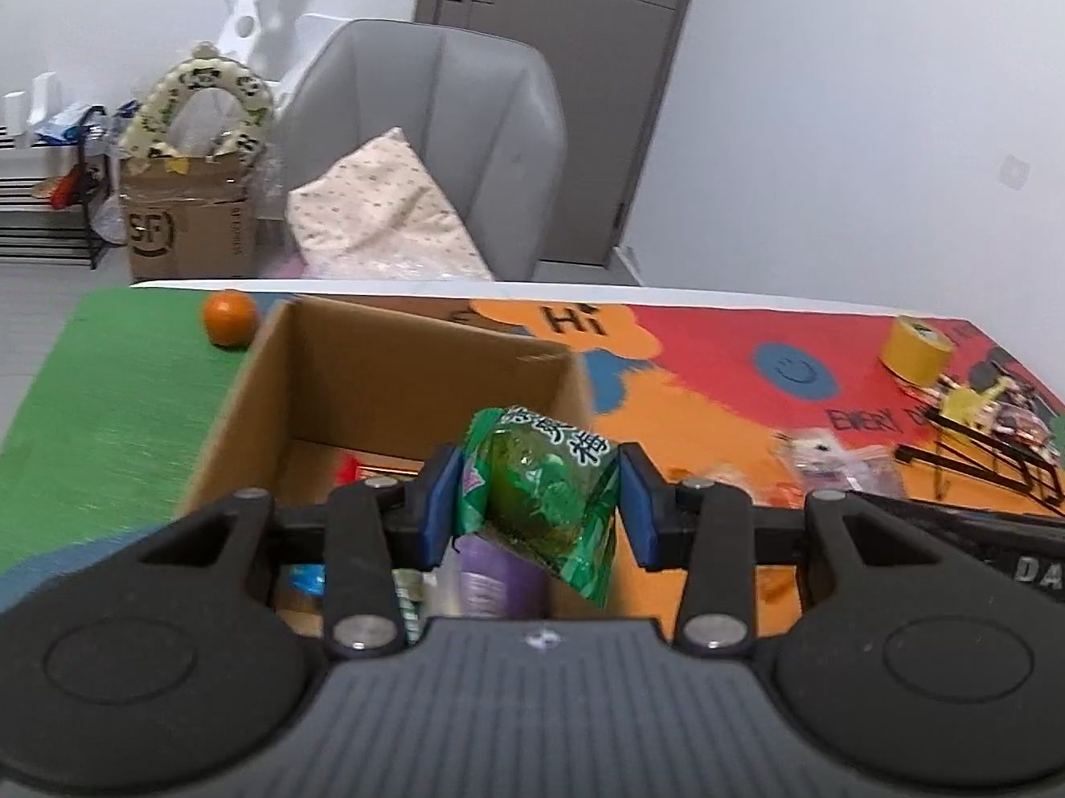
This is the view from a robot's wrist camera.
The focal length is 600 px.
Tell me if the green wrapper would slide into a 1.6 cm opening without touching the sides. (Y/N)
N
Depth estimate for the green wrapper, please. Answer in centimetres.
roughly 13.0 cm
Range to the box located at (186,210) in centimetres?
roughly 144.0 cm
